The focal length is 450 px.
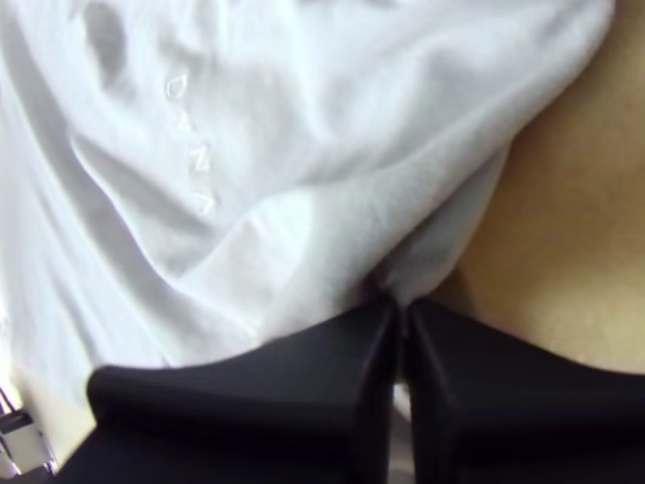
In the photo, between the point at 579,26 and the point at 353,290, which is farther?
the point at 353,290

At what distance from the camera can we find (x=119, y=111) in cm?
18.9

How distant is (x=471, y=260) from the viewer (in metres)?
0.114

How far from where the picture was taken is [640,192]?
8.6cm

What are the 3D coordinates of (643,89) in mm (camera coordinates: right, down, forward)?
(74, -35, 80)

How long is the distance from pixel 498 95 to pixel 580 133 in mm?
24

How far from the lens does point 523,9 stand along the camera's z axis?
0.082 meters

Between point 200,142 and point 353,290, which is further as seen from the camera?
point 200,142

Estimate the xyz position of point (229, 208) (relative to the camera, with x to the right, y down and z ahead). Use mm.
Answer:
(-32, -11, 153)

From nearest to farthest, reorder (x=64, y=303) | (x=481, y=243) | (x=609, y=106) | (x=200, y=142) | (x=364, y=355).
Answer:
1. (x=364, y=355)
2. (x=609, y=106)
3. (x=481, y=243)
4. (x=200, y=142)
5. (x=64, y=303)

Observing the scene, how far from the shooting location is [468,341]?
2.70 inches

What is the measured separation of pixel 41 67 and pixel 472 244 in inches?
11.73

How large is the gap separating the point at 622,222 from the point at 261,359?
8.7 cm

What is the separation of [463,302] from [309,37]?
0.281 feet

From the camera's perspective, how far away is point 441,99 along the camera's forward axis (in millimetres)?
97

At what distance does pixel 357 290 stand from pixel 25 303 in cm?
36.6

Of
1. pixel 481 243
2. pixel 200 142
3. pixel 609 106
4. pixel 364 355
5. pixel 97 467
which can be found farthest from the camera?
pixel 200 142

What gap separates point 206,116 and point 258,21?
0.128 feet

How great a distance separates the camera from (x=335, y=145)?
0.119 meters

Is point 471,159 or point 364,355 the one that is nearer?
point 364,355

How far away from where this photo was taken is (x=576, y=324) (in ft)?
0.332

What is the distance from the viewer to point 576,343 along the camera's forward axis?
0.102 metres

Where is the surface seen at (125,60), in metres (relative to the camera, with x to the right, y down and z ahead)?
(-0.096, -0.080, 0.183)
